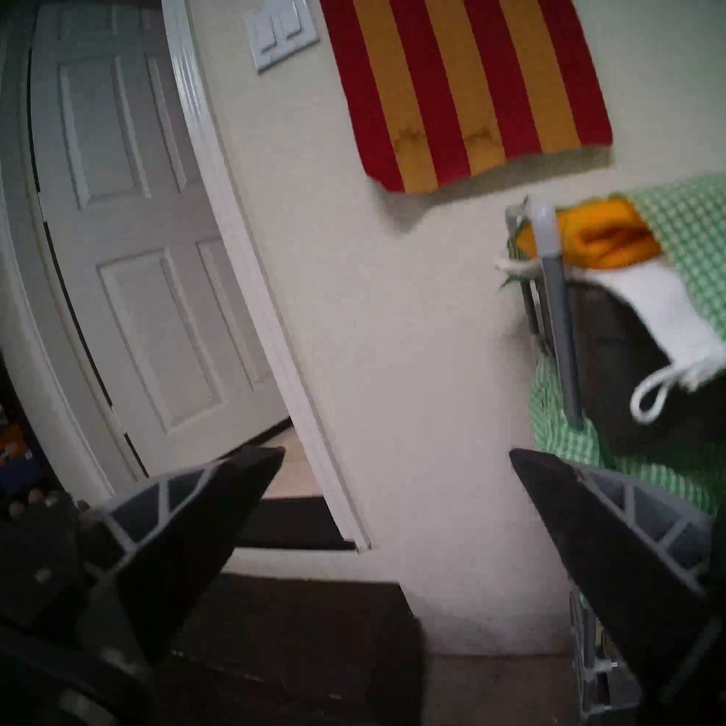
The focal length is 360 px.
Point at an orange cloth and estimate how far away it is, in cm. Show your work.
Position in the image: (606, 235)
Edge pixels: (561, 241), (648, 227)
Apparent span = sqrt((648 - 561)^2 + (241 - 227)^2) = 88 px
True span ≈ 4.7 cm
Distance = focal length * true span / apparent span = 360 * 4.7 / 88 = 19.2 cm
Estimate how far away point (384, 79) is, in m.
0.461
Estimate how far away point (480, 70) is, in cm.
43.4
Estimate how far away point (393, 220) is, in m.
0.533
